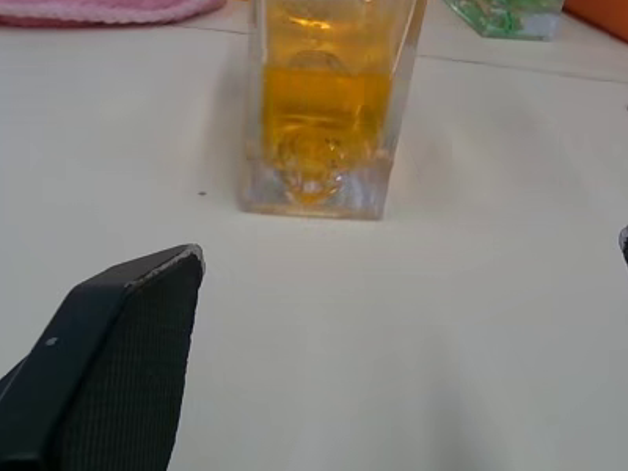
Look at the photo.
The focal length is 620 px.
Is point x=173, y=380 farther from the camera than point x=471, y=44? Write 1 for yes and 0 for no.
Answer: 0
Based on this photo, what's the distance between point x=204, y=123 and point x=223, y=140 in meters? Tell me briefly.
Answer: The Euclidean distance from point x=204, y=123 to point x=223, y=140 measures 0.016 m.
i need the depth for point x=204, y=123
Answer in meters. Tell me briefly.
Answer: The range from the camera to point x=204, y=123 is 0.262 m.
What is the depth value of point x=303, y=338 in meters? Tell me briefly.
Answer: The distance from the camera to point x=303, y=338 is 0.173 m.
